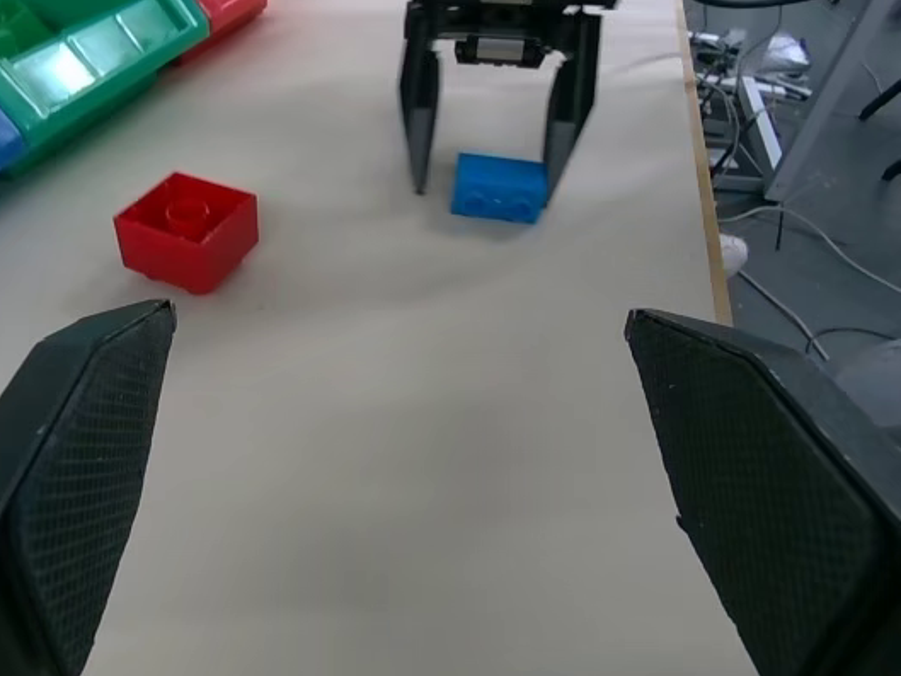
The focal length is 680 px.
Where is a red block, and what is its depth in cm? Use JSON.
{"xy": [188, 232], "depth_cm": 19.7}
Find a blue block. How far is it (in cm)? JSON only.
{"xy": [494, 188], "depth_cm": 23.1}
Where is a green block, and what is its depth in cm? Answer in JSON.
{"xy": [86, 36], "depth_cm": 24.8}
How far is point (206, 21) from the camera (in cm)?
29.7
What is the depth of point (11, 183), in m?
0.246
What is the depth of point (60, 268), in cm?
21.1
